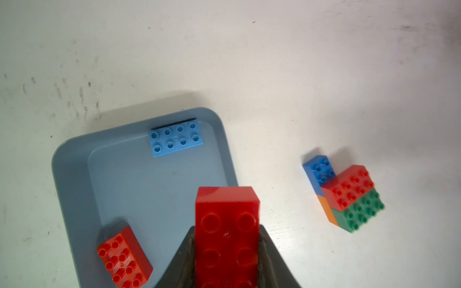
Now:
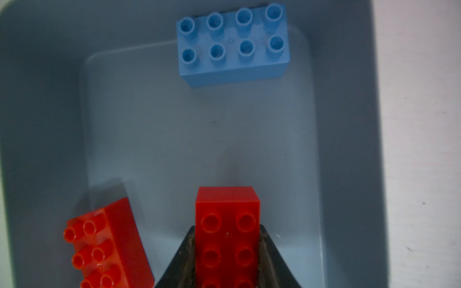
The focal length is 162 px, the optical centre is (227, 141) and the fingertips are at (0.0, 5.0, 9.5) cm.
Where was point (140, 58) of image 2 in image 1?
[126, 148]
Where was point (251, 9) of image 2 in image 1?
[182, 124]
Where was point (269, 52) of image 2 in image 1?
[193, 142]
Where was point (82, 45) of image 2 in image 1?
[88, 148]
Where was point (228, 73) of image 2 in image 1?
[176, 152]
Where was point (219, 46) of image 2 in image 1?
[171, 143]
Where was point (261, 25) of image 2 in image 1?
[188, 131]
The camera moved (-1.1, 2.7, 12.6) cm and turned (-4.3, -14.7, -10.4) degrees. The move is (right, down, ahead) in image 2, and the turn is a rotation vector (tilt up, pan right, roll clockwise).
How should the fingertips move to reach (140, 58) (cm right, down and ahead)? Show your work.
Match in image 1: (126, 148)
Lens distortion: small, but non-square pixels can throw off triangulation
Estimated depth ≈ 11.7 cm
Right of the camera ≈ -6.3 cm
Down from the camera ≈ -5.7 cm
Offset = (right, down, depth) − fingertips = (-6.3, -5.7, 11.7) − (0.0, 5.0, 9.5) = (-6.3, -10.7, 2.2) cm
Would the fingertips close on that exact spot? no
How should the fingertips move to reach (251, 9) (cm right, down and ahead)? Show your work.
Match in image 1: (182, 124)
Lens distortion: small
Corrected for the turn = (182, 124) rotated by (4.3, 14.7, 10.4) degrees = (229, 108)
Parallax in y = 108 − 9 = 99 px
Pixels from centre = 108 − 141 = -33 px
Depth = (focal length × move down − pixels from centre × move ahead) ÷ parallax = (162 × 2.7 − (-33) × 12.6) ÷ 99 = (437.4 − (-415.8)) ÷ 99 = 853.2 ÷ 99 = 8.6 cm
Right of the camera ≈ 1.2 cm
Down from the camera ≈ -6.6 cm
Offset = (right, down, depth) − fingertips = (1.2, -6.6, 8.6) − (0.0, 5.0, 9.5) = (1.2, -11.6, -0.9) cm
Would the fingertips close on that exact spot? no
